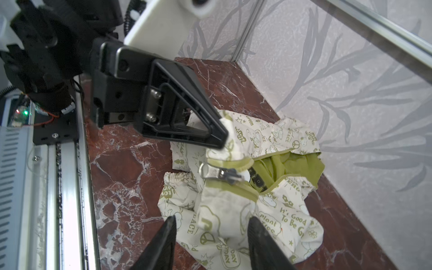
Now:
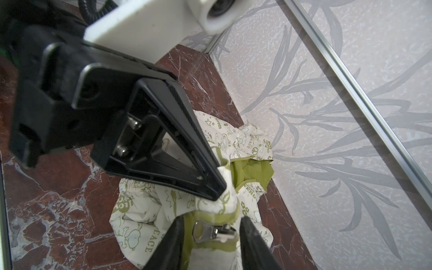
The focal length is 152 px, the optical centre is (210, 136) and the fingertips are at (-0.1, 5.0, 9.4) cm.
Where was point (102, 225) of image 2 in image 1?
[153, 209]
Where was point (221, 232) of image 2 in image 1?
[227, 174]
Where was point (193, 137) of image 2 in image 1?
[196, 96]
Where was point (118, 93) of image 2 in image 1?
[142, 71]
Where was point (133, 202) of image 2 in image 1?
[175, 191]
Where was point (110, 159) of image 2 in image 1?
[144, 124]
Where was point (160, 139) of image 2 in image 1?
[179, 112]
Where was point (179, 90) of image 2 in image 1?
[187, 70]
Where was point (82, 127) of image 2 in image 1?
[124, 98]
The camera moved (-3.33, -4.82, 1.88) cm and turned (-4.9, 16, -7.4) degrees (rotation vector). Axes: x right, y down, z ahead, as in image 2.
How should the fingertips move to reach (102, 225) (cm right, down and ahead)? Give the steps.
Same point in image 1: (153, 209)
Lens distortion: small
With the camera's turn undone = (153, 209) rotated by (4.9, -16, 7.4) degrees = (91, 193)
Shift in y = 193 − 225 = -32 px
Pixels from centre = 193 − 136 = 57 px
Depth = (focal length × move down − pixels from centre × move ahead) ÷ shift = (152 × (-4.82) − 57 × 1.88) ÷ (-32) = (-732.64 − 107.16) ÷ (-32) = -839.8 ÷ (-32) = 26.2 cm
Right of the camera ≈ -18.7 cm
Down from the camera ≈ 14.3 cm
From the fingertips = (right, down, depth) − fingertips = (-18.7, 14.3, 26.2) − (-0.1, 5.0, 9.4) = (-18.6, 9.3, 16.8) cm
If I closed now, would that point be between the fingertips? no
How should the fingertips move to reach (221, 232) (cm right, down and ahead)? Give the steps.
Same point in image 1: (227, 174)
Lens distortion: small
With the camera's turn undone = (227, 174) rotated by (4.9, -16, 7.4) degrees = (180, 160)
Shift in y = 160 − 232 = -72 px
Pixels from centre = 160 − 136 = 24 px
Depth = (focal length × move down − pixels from centre × move ahead) ÷ shift = (152 × (-4.82) − 24 × 1.88) ÷ (-72) = (-732.64 − 45.12) ÷ (-72) = -777.76 ÷ (-72) = 10.8 cm
Right of the camera ≈ 0.8 cm
Down from the camera ≈ 6.4 cm
From the fingertips = (right, down, depth) − fingertips = (0.8, 6.4, 10.8) − (-0.1, 5.0, 9.4) = (0.9, 1.4, 1.4) cm
If I closed now, would that point be between the fingertips? no
